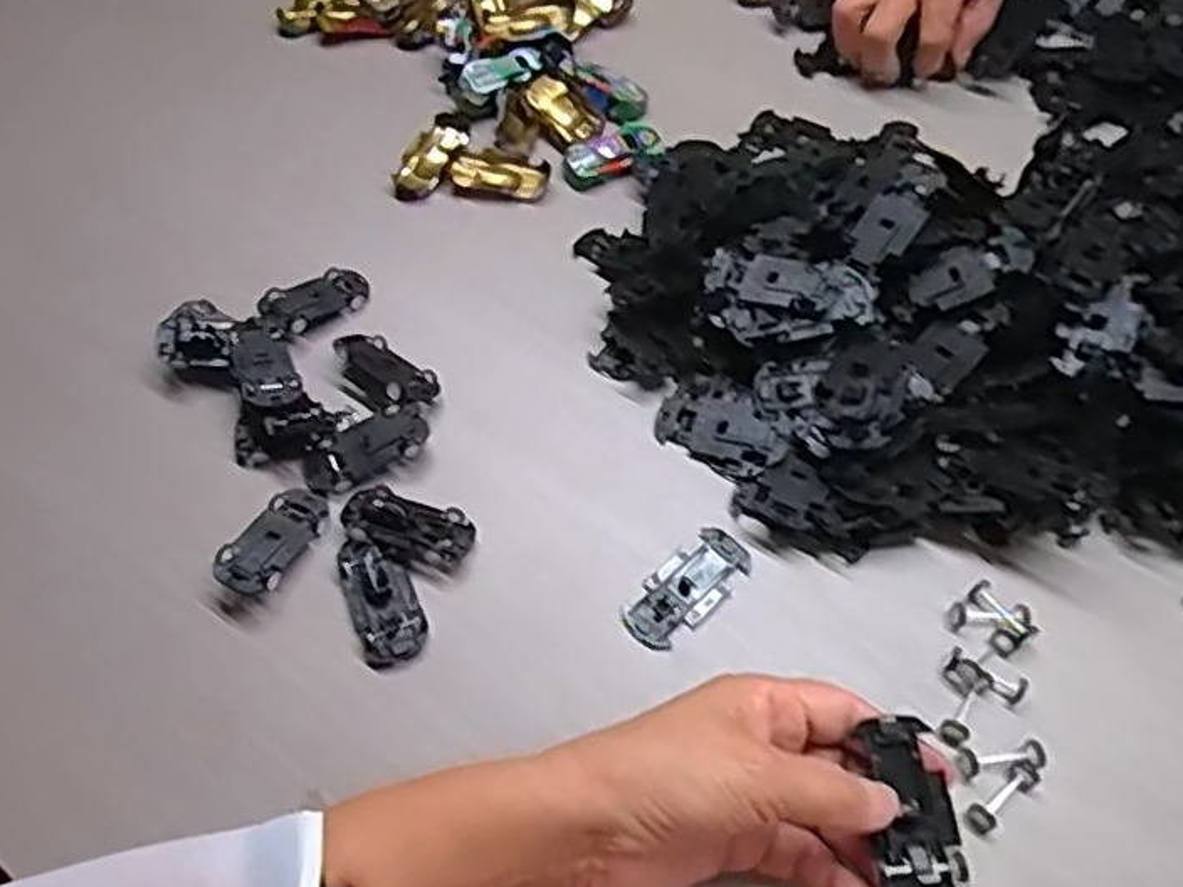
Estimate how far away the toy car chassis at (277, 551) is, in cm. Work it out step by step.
Edge pixels: (320, 496), (226, 590)
Real size ≈ 6.4 cm
Apparent size = √((320 − 226)² + (590 − 496)²) = 133 px
Focal length ≈ 950 px
Distance from the camera = focal length × real size / apparent size = 950 × 6.4 / 133 = 45.7 cm
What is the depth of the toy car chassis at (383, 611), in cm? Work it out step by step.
Edge pixels: (349, 537), (393, 667)
Real size ≈ 6.3 cm
Apparent size = √((393 − 349)² + (667 − 537)²) = 137 px
Distance from the camera = focal length × real size / apparent size = 950 × 6.3 / 137 = 43.7 cm
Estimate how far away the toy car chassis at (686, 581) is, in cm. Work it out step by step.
Edge pixels: (737, 539), (635, 641)
Real size ≈ 6.5 cm
Apparent size = √((737 − 635)² + (641 − 539)²) = 144 px
Distance from the camera = focal length × real size / apparent size = 950 × 6.5 / 144 = 42.9 cm
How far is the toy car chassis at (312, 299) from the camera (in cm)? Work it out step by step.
Edge pixels: (257, 321), (369, 284)
Real size ≈ 6.8 cm
Apparent size = √((369 − 257)² + (321 − 284)²) = 118 px
Distance from the camera = focal length × real size / apparent size = 950 × 6.8 / 118 = 54.7 cm
